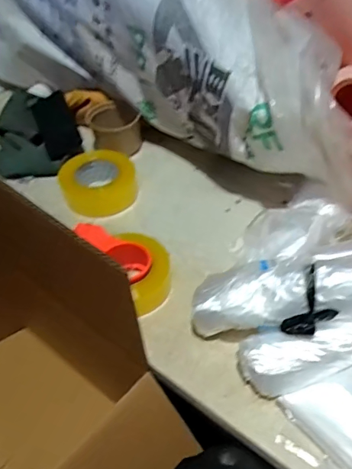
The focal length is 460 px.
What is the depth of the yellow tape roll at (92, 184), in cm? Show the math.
Edges: (59, 184), (137, 184)
Actual size ≈ 14.2 cm
Size in pixels = 137 - 59 = 78 px
Depth = focal length · actual size / size in pixels = 460 · 14.2 / 78 = 83.7 cm
